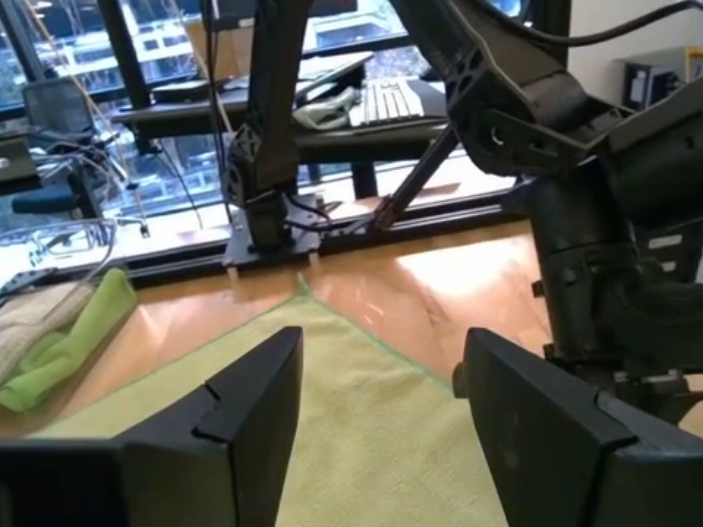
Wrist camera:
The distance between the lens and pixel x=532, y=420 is 2.9 inches.
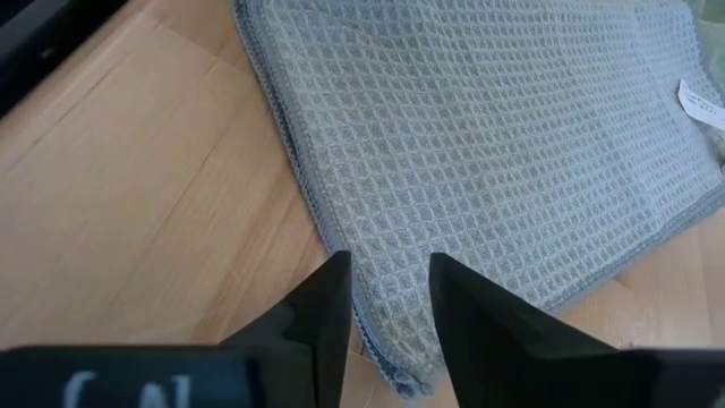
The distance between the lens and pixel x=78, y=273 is 3.7 inches.
